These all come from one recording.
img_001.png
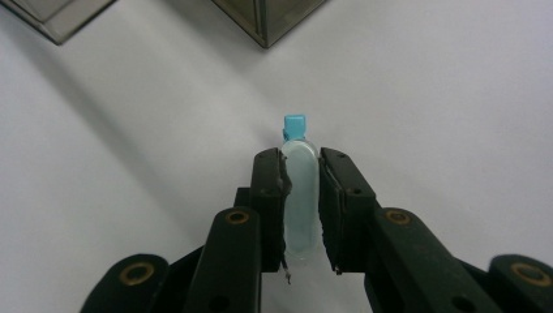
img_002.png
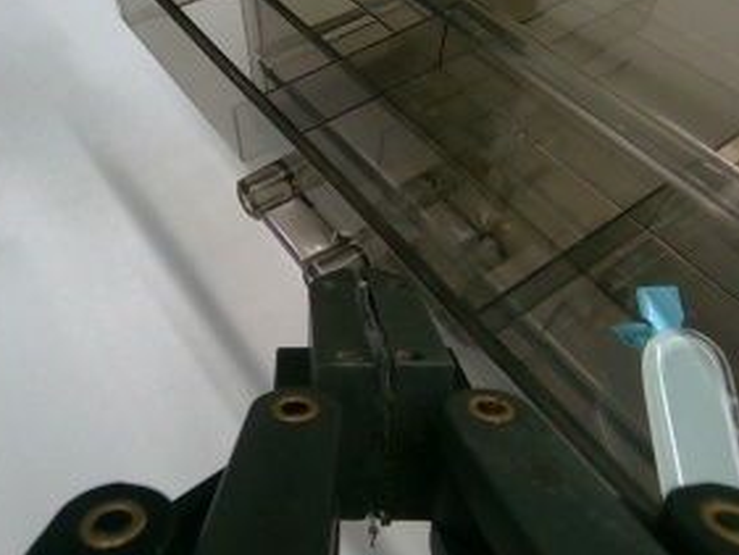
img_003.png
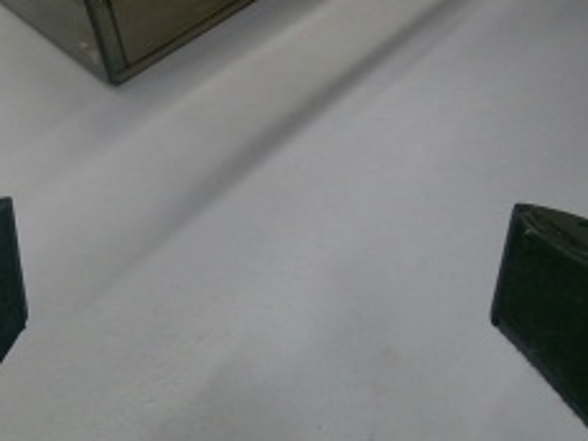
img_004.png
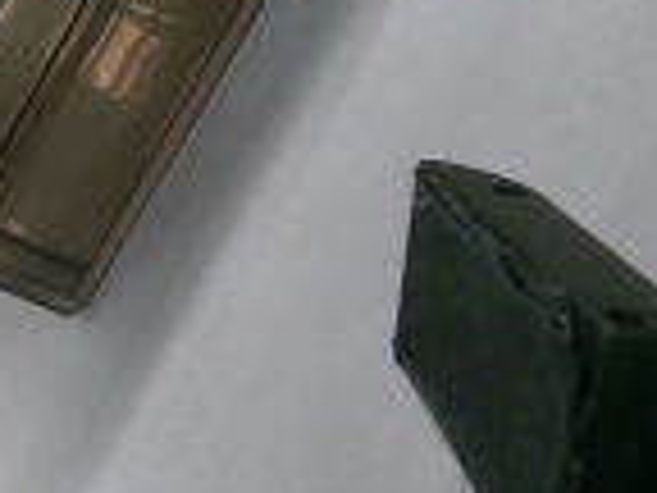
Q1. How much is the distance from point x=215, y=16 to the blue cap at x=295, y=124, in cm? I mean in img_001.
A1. 8 centimetres

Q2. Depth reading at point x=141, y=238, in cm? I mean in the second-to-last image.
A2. 17 centimetres

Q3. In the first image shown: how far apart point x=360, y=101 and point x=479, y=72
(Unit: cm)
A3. 6 centimetres

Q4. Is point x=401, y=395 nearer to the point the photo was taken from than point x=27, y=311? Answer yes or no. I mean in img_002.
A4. Yes

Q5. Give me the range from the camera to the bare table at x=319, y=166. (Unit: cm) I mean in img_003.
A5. 19 centimetres

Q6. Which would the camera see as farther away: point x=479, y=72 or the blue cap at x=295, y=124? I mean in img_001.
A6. Point x=479, y=72

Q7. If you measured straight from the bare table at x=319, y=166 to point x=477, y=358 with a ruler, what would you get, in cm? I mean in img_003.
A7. 8 centimetres

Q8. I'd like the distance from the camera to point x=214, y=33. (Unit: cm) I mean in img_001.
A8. 14 centimetres

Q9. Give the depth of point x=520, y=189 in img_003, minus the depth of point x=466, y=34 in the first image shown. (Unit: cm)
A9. 4 centimetres

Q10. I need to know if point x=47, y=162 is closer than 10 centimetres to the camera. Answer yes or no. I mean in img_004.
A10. No

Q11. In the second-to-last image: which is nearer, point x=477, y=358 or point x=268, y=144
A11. Point x=477, y=358

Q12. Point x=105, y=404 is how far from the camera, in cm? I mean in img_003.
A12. 14 centimetres

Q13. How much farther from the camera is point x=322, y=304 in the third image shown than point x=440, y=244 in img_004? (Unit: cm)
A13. 5 centimetres

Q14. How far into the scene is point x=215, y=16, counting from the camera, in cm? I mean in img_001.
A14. 15 centimetres

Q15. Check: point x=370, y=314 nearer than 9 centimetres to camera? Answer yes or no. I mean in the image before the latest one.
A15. No

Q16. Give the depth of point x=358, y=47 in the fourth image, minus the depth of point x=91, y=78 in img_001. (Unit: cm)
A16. 5 centimetres

